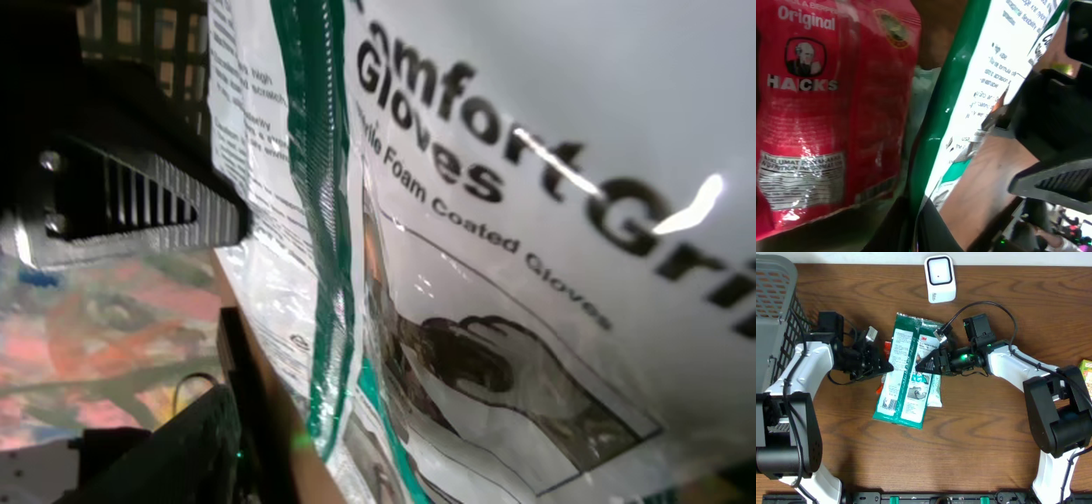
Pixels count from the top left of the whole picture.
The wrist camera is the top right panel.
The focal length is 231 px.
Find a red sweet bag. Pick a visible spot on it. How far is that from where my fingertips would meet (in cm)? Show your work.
Where the fingertips would meet: pixel (908, 209), depth ≈ 9.5 cm
Red sweet bag: pixel (824, 106), depth ≈ 11.4 cm
Ahead = object depth − fingertip depth = 11.4 − 9.5 = 1.9 cm
Right of the fingertips ≈ -4.2 cm
Down from the fingertips ≈ -4.4 cm
Total distance = √(ahead² + right² + down²) = √(1.9² + (-4.2)² + (-4.4)²) = 6.4 cm
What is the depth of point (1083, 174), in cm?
14.6
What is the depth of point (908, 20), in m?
0.155
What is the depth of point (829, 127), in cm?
11.9
